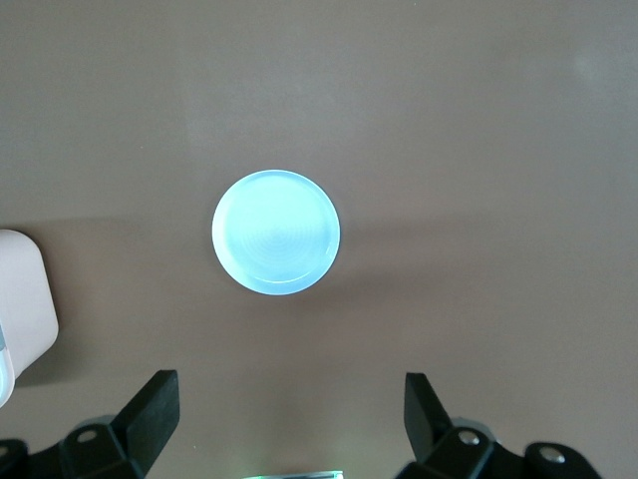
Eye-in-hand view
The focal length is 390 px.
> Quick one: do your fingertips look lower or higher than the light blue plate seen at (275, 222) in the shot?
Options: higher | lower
lower
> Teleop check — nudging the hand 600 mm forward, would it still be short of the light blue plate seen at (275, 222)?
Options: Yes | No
No
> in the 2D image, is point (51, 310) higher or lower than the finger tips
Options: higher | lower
higher
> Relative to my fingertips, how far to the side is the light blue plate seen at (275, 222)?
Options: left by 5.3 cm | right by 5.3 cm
left by 5.3 cm
